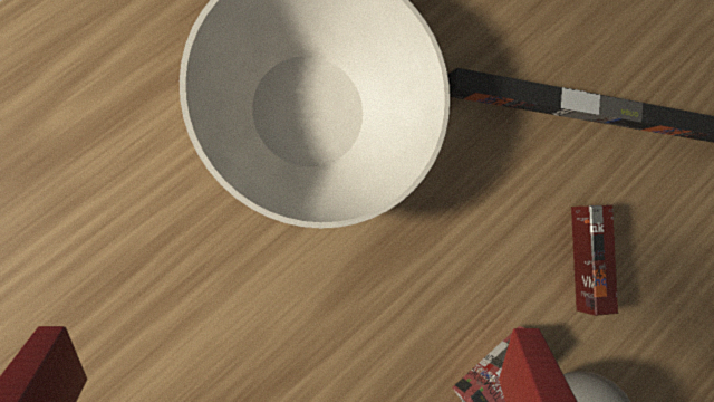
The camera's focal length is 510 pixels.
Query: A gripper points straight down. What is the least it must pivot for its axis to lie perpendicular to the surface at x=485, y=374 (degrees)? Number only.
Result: 89
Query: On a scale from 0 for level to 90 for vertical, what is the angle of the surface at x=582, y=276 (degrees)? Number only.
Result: 90
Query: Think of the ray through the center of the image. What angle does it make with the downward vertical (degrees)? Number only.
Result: 14
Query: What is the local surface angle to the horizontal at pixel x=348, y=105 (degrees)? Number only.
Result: 0
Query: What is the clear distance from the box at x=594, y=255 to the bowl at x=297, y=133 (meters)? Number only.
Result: 0.125
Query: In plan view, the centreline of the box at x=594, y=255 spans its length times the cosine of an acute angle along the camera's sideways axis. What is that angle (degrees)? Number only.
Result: 88
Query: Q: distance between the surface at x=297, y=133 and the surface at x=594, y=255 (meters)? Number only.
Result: 0.205
